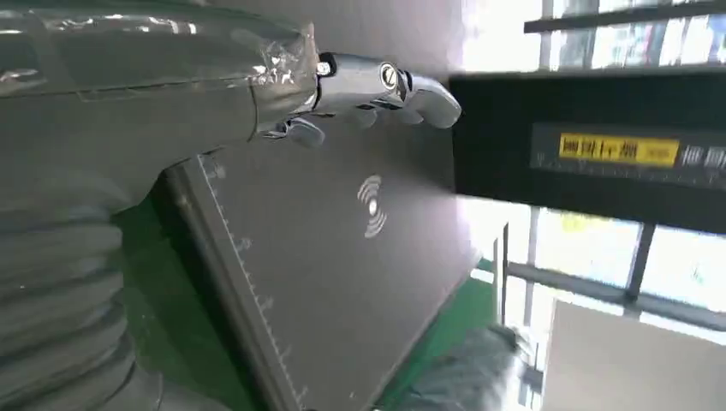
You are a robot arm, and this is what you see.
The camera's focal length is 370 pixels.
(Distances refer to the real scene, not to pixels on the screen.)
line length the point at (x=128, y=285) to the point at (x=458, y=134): 0.288 metres
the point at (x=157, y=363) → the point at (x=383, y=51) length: 0.230 metres
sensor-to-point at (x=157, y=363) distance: 0.185 metres
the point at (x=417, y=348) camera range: 0.396 metres
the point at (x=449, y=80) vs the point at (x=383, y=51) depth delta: 0.085 metres
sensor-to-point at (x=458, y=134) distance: 0.350 metres
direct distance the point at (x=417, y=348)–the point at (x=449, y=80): 0.273 metres
